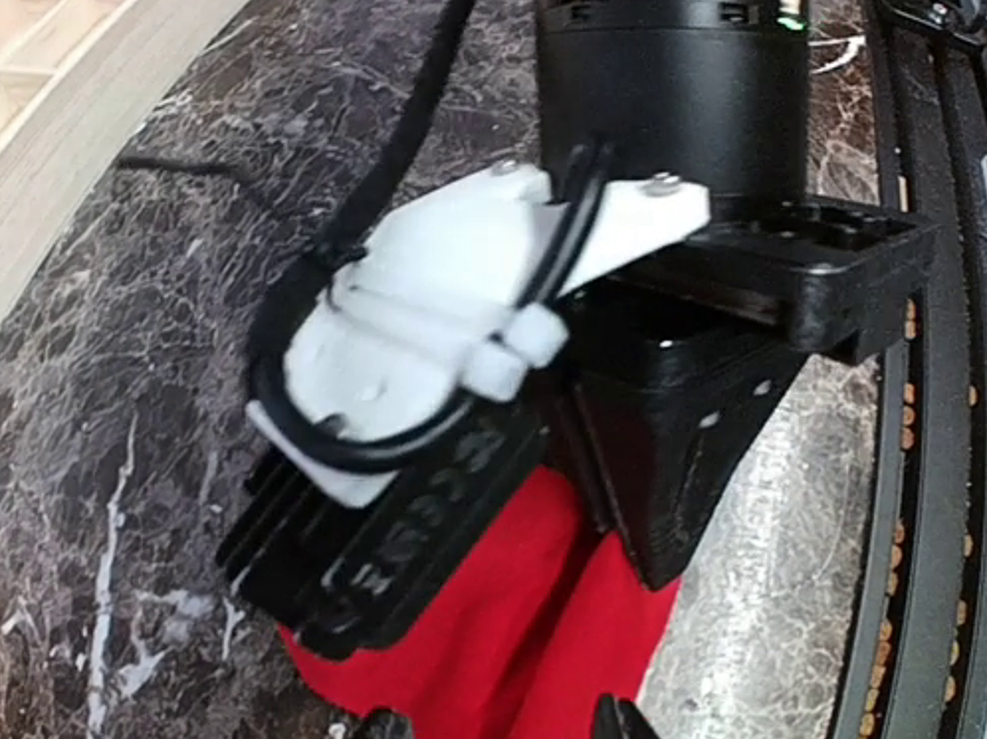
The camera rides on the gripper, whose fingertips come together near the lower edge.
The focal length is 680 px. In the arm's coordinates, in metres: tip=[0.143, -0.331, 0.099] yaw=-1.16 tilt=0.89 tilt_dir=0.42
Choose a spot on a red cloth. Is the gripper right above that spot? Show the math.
Red cloth: at (546, 625)
Going straight down, the gripper lands at: (502, 710)
Offset right in the image ≈ 0.012 m
Offset up in the image ≈ 0.023 m
Image right, in the arm's axes = (cos(yaw), sin(yaw)) = (cos(-1.16), sin(-1.16)) = (0.399, -0.917)
Image up, in the arm's axes = (-sin(yaw), cos(yaw)) = (0.917, 0.399)
Move = offset right * image right + offset up * image up = 0.012 * (0.399, -0.917) + 0.023 * (0.917, 0.399) = (0.026, -0.002) m
Goal = tip + move = (0.143, -0.331) + (0.026, -0.002) = (0.169, -0.333) m
Distance to move = sqrt(0.026^2 + (-0.002)^2) = 0.026 m
Lined up (within 0.02 m)? 0.026 >= 0.02, so no
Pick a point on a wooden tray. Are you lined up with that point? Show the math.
Wooden tray: at (16, 52)
Going straight down, the gripper lands at: (502, 710)
Offset right in the image ≈ -0.234 m
Offset up in the image ≈ 0.267 m
Image right, in the arm's axes = (cos(yaw), sin(yaw)) = (cos(-1.16), sin(-1.16)) = (0.399, -0.917)
Image up, in the arm's axes = (-sin(yaw), cos(yaw)) = (0.917, 0.399)
Move = offset right * image right + offset up * image up = -0.234 * (0.399, -0.917) + 0.267 * (0.917, 0.399) = (0.151, 0.321) m
Goal = tip + move = (0.143, -0.331) + (0.151, 0.321) = (0.294, -0.010) m
Distance to move = sqrt(0.151^2 + 0.321^2) = 0.355 m
Lined up (within 0.02 m)? 0.355 >= 0.02, so no
